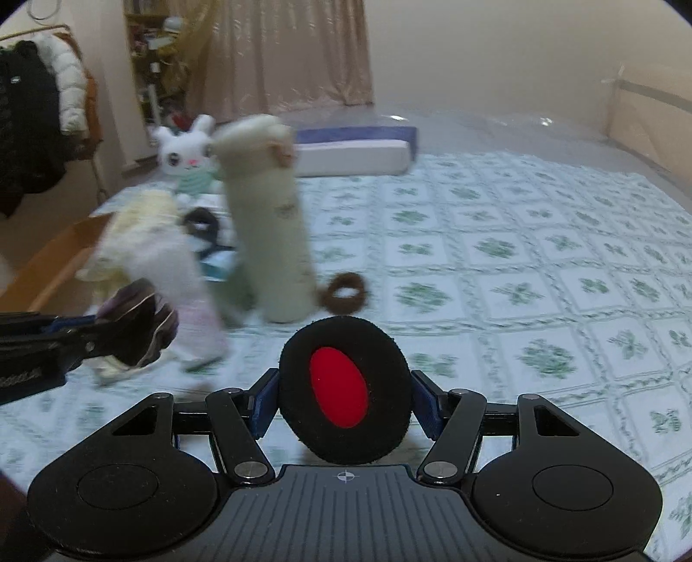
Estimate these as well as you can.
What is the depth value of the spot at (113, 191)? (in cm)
146.7 centimetres.

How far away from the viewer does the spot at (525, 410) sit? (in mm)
76 millimetres.

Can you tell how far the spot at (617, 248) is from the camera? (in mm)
337 millimetres.

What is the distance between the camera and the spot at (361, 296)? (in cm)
30.3 centimetres.

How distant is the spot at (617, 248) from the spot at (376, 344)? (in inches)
17.1 inches.

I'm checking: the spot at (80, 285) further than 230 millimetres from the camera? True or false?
True.

